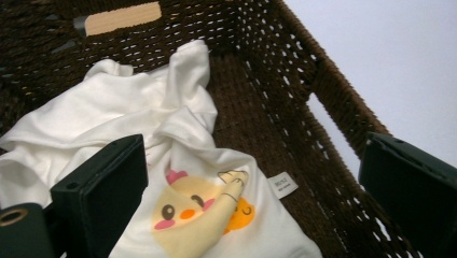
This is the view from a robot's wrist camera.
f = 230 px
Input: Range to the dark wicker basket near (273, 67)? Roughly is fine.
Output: About 22 centimetres.
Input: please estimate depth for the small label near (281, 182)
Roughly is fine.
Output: About 22 centimetres.
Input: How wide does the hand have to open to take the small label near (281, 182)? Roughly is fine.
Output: About 2 centimetres.
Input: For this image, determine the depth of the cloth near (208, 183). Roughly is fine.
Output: About 21 centimetres.
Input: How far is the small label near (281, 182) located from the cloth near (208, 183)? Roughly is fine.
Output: About 7 centimetres.
